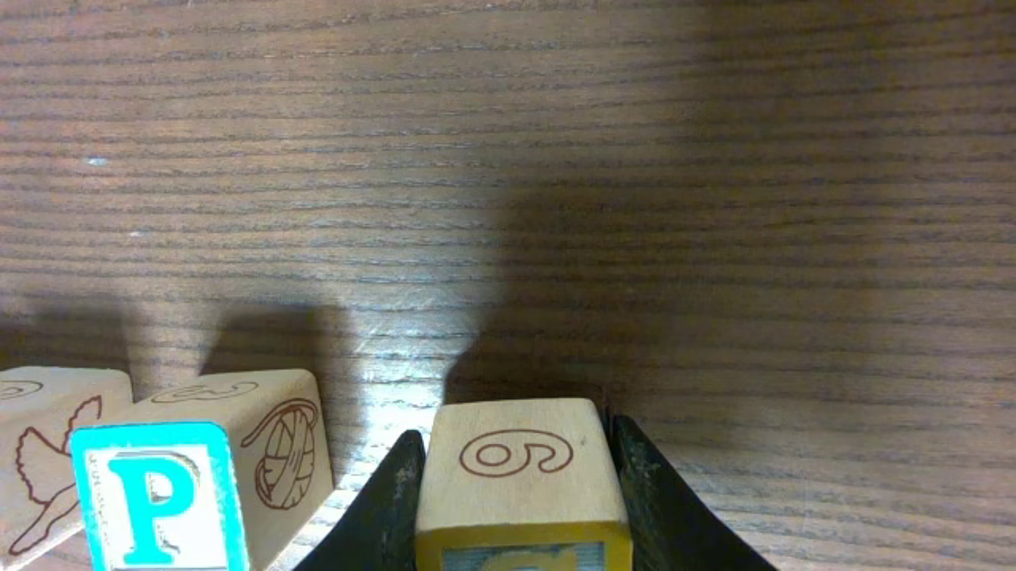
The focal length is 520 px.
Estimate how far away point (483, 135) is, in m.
0.100
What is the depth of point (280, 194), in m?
0.107
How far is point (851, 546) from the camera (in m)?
0.100
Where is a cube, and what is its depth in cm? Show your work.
Location: (519, 509)
Opposite edges: (423, 484), (618, 484)
Apparent size = 618 - 423 = 195 px
Real size ~ 2.9 cm
Distance = focal length * real size / apparent size = 520 * 2.9 / 195 = 7.7 cm
